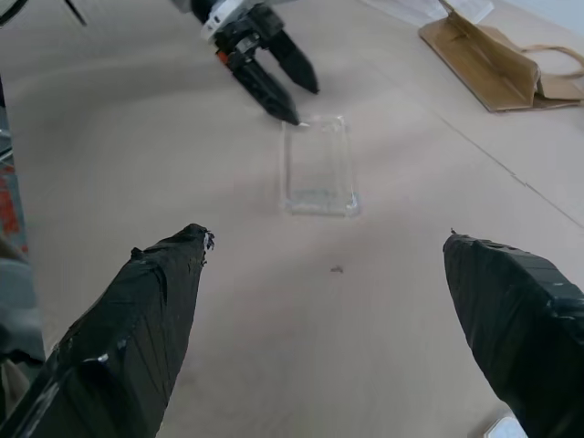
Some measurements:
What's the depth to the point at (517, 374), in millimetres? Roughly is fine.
68 millimeters
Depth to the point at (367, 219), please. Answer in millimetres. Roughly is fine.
271 millimeters
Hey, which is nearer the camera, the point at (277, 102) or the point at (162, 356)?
the point at (162, 356)
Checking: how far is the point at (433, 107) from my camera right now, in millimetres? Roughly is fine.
384 millimeters
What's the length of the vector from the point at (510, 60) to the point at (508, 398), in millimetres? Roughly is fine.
445 millimeters
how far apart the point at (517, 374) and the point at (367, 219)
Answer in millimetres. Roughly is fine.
207 millimeters
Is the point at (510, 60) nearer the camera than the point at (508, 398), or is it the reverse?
the point at (508, 398)
